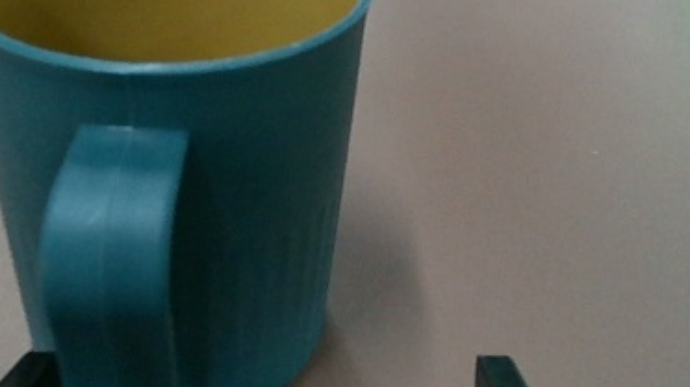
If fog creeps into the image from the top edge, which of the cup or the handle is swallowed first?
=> the cup
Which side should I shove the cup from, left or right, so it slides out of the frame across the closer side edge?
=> right
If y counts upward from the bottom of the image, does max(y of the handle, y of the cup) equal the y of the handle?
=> no
